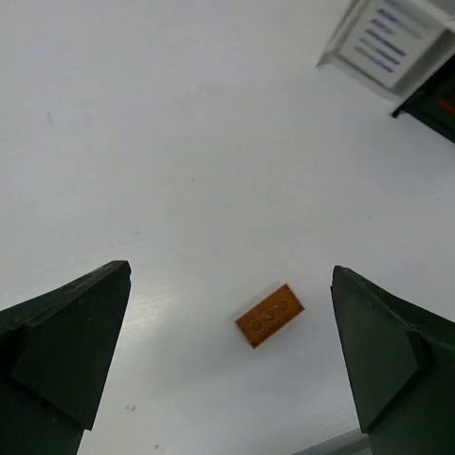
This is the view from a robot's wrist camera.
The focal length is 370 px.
Please estimate the real-world length of the small orange-brown plastic brick, taking its longest visible dimension. (in centimetres) Just the number. 6.4
What distance is the small orange-brown plastic brick from the camera at? (in centimetres) Just the number. 36.2
will need to grip the small orange-brown plastic brick, how wide is it
(in centimetres) Just the number. 3.1
